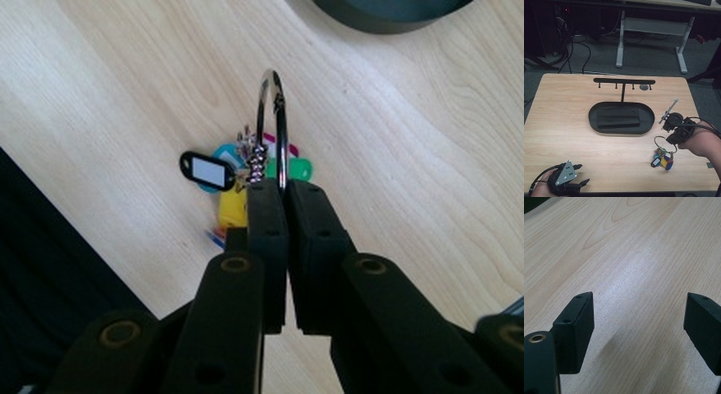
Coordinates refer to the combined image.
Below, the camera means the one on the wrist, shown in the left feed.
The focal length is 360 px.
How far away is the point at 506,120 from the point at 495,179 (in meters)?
0.045

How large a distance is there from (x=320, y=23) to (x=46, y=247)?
250 millimetres

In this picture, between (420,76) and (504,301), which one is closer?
(420,76)

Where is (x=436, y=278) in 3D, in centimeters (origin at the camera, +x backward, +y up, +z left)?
(-29.1, -6.6, -14.2)

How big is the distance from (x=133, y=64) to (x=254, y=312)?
0.728ft

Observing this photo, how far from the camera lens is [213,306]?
63 millimetres

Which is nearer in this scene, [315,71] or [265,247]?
[265,247]

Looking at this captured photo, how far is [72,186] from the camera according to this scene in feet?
0.803

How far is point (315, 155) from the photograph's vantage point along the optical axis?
0.856ft

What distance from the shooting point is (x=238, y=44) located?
0.241 metres

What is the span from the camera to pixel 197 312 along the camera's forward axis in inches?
2.40

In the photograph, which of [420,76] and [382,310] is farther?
[420,76]

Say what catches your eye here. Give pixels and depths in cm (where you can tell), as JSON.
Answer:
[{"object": "ring", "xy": [272, 124]}, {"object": "black tag", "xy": [208, 173], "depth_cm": 24.0}]

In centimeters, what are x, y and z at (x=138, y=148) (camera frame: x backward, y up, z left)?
(-24.5, 3.4, 8.6)

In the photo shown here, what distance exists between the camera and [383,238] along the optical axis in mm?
279

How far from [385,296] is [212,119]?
0.204 metres

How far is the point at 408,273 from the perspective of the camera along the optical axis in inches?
11.32

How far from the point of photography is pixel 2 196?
9.56 inches
